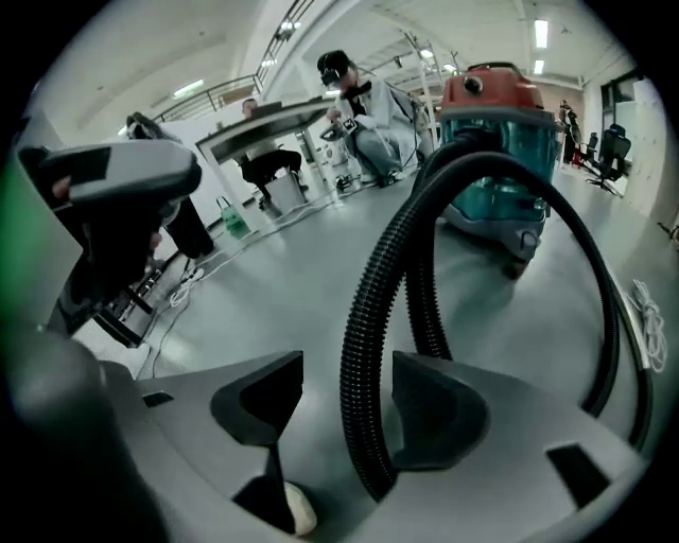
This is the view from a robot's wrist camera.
Of the two, pixel (x=411, y=132) and pixel (x=372, y=132), which one is farther back? Tell me briefly.
Between pixel (x=411, y=132) and pixel (x=372, y=132), the greater distance from the camera belongs to pixel (x=411, y=132).

How far does pixel (x=433, y=143) lie from the point of view of this shot (mm)? No need to be exact. Tell me briefly.
Pixel (x=433, y=143) appears at a camera distance of 1078 millimetres.

Can you tell me whether pixel (x=243, y=213) or pixel (x=388, y=415) is closer to the camera? Tell me briefly.
Of pixel (x=243, y=213) and pixel (x=388, y=415), the lower depth value goes to pixel (x=388, y=415).

If I'm looking through this camera, how far away is pixel (x=414, y=134) (mm)? No need to be exact. Tell me briefly.
Pixel (x=414, y=134) lies at roughly 837 millimetres from the camera.

